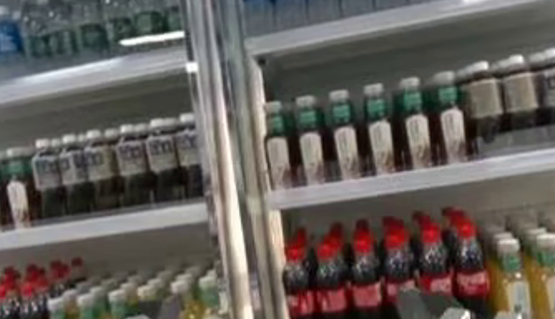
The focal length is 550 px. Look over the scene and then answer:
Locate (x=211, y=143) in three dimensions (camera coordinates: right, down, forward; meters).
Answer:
(-0.124, -0.029, 1.045)

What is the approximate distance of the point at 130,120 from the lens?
1549 mm

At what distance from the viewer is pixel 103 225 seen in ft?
3.886

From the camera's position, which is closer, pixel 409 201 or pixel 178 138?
pixel 178 138

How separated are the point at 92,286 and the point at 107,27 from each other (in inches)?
24.39

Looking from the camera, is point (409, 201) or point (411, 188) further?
point (409, 201)

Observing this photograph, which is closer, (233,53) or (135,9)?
(233,53)

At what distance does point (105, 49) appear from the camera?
130.0 centimetres

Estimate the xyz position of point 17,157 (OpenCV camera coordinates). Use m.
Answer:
(-0.611, -0.005, 1.290)

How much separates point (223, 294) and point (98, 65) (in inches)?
23.15

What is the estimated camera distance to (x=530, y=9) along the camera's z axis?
1199mm

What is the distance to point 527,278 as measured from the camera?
1.074 m

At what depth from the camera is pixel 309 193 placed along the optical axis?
1130 mm

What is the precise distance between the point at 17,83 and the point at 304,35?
0.668 metres

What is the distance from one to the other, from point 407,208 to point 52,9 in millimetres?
996

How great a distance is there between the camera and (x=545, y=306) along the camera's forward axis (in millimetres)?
1047

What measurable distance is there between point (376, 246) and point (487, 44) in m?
0.616

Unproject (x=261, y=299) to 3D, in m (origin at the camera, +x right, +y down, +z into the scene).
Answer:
(-0.032, 0.278, 1.082)

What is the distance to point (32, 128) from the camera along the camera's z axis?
160.2 centimetres

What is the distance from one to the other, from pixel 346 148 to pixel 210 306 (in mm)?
442

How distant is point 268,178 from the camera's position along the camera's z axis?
115.8 centimetres
